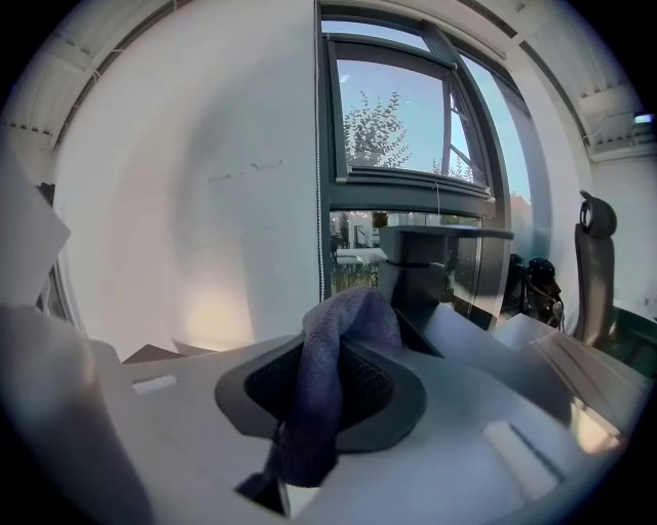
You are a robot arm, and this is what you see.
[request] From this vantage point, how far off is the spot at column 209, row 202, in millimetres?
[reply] 181 millimetres
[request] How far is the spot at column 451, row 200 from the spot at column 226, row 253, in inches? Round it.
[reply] 27 inches
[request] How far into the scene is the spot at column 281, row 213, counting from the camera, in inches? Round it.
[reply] 7 inches
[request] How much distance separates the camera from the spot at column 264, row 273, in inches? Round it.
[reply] 8 inches
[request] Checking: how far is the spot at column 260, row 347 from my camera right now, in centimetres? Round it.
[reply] 8 centimetres
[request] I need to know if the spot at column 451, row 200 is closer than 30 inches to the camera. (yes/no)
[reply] yes
